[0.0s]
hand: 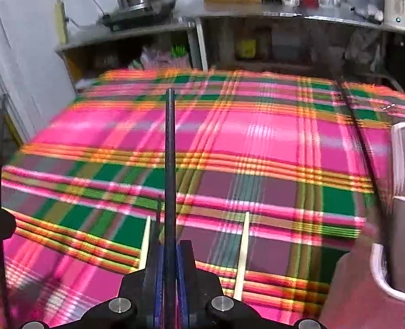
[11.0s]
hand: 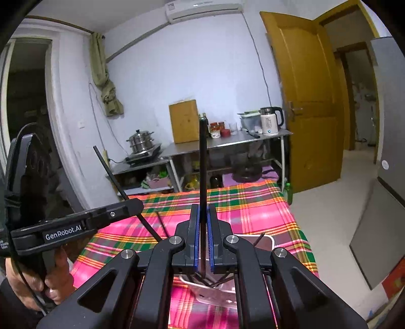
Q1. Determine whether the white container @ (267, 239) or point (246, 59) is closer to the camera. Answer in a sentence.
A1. The white container @ (267, 239) sits closer.

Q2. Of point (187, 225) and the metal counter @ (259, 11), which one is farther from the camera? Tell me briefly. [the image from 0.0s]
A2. Probably the metal counter @ (259, 11).

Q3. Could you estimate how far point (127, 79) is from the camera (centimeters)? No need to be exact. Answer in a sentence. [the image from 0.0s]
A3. The camera is 59cm from point (127, 79).

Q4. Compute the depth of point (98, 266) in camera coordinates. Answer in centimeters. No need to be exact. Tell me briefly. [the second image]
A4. Roughly 36cm from the viewpoint.

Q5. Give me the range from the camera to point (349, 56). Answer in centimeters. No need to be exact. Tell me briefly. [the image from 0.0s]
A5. About 127cm.

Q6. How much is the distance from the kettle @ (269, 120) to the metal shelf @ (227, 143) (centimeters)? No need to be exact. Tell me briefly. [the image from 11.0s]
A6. About 41cm.

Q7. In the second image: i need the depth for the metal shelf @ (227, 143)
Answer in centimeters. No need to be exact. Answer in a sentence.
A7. It's about 127cm away.

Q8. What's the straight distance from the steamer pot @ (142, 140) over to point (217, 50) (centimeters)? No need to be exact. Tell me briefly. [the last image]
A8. Close to 126cm.

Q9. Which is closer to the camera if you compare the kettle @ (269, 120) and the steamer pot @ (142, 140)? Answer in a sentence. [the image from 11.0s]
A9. The kettle is nearer the lens.

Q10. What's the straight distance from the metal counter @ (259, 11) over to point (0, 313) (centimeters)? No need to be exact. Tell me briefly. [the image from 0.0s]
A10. Around 126cm.

